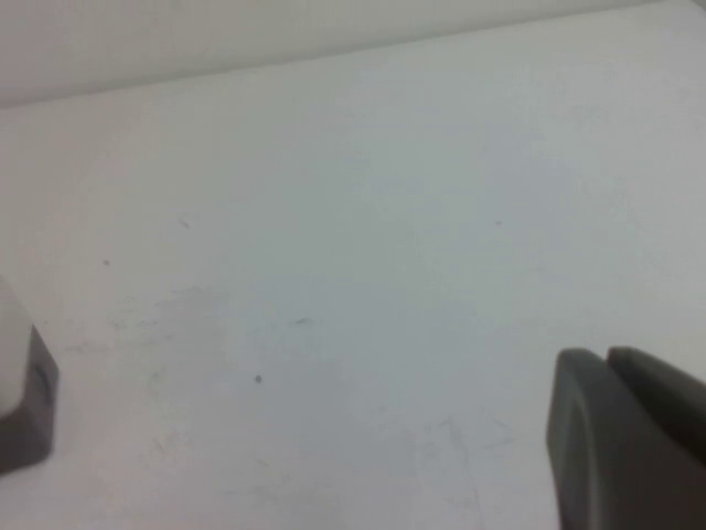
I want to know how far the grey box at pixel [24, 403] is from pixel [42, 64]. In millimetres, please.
Somewhere around 492 mm.
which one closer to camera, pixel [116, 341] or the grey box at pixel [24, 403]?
I'd say the grey box at pixel [24, 403].
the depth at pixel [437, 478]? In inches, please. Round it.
Its depth is about 11 in.
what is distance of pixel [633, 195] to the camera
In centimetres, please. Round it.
41 cm, roughly.
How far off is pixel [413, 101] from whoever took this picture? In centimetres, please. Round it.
Depth: 57 cm.
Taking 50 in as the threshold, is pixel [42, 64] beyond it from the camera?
No.
